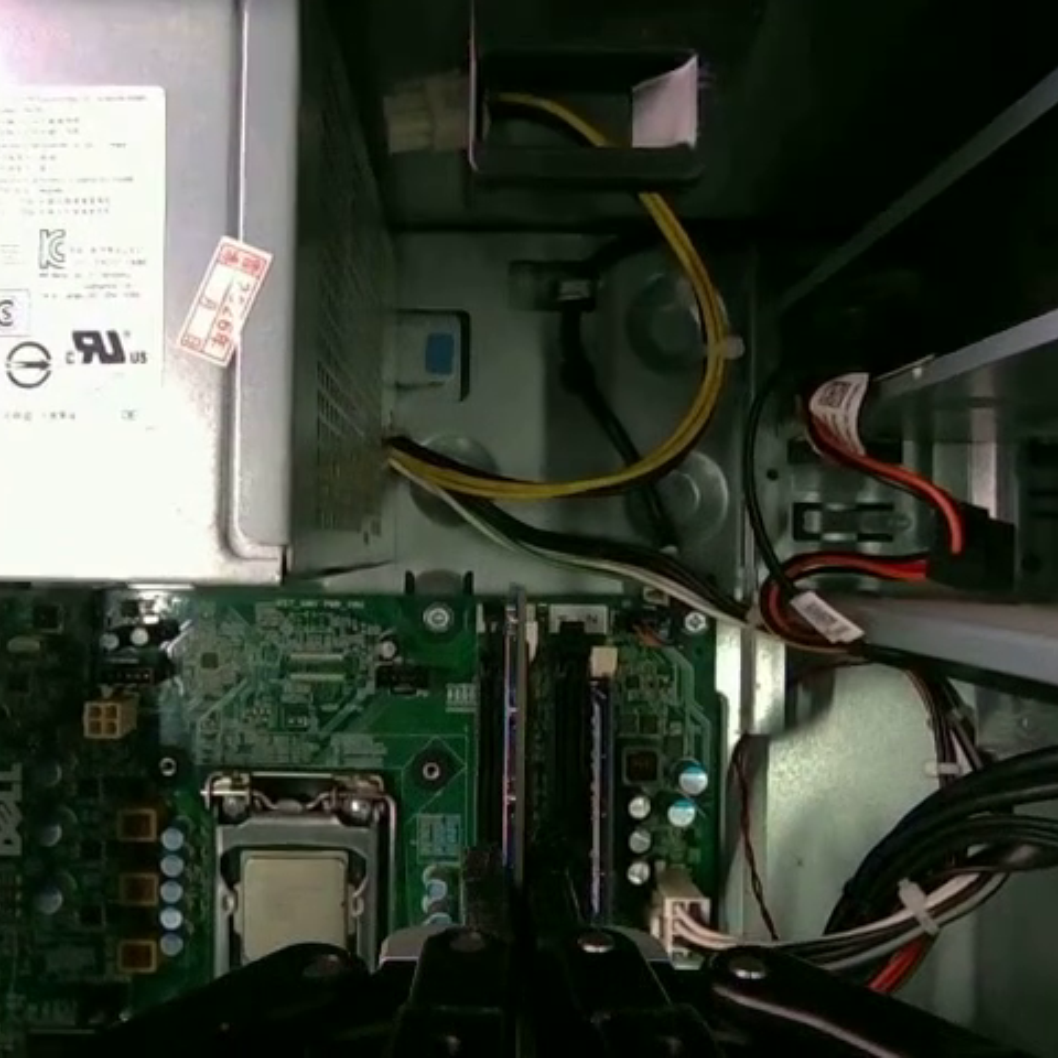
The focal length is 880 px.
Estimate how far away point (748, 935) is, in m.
0.252
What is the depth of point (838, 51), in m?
0.140
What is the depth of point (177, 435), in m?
0.107
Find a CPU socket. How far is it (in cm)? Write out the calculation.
Location: (303, 836)
Edges: (217, 873), (393, 863)
Span in the image = √((393 − 217)² + (873 − 863)²) = 176 px
Actual span ≈ 4.9 cm
Depth = focal length × actual span ÷ span in the image = 880 × 4.9 ÷ 176 = 24.5 cm
